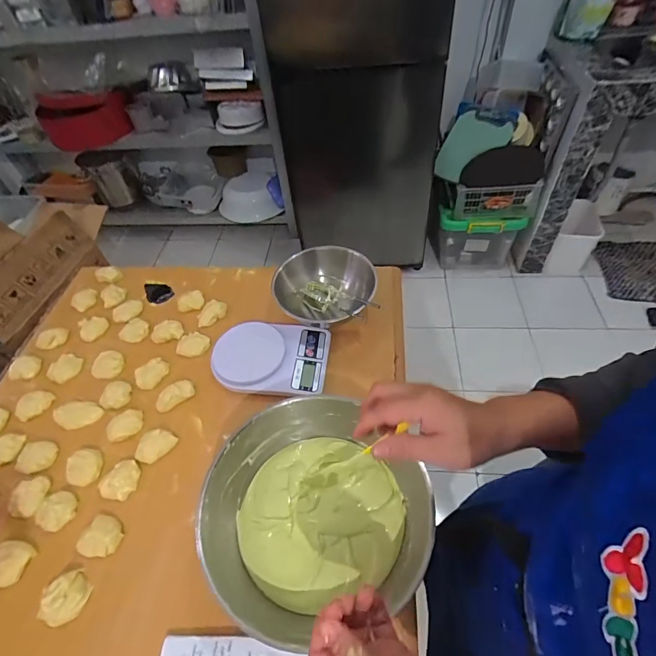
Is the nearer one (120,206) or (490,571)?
(490,571)

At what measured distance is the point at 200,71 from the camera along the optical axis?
1636 millimetres

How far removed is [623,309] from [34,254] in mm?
2048

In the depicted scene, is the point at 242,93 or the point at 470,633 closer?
the point at 470,633

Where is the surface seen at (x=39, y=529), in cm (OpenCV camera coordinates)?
(-40.1, 28.0, 53.7)

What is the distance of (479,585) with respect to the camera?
1.246 feet

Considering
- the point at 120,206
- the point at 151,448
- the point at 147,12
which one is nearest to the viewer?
the point at 151,448

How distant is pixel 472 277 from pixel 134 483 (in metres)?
1.61

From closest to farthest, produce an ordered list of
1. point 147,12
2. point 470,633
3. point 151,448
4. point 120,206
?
1. point 470,633
2. point 151,448
3. point 147,12
4. point 120,206

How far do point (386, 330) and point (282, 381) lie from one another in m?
0.21

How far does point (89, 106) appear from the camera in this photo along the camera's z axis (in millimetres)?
1699

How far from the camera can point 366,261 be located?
74.9 cm

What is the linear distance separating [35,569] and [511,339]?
1.66m

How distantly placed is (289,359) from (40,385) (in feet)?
1.48

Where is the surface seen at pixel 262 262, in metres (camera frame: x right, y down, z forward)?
(-0.366, -0.366, 2.149)

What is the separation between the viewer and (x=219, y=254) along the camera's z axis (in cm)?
211.4

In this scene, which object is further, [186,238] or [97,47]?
[186,238]

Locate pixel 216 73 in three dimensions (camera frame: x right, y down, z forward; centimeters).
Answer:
(-46.4, -105.9, 160.7)

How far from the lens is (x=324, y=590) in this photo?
433mm

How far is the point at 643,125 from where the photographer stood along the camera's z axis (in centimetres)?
169.6

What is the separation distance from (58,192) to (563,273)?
2.60 meters

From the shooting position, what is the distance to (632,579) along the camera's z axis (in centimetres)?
18.3

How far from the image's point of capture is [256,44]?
1494 millimetres
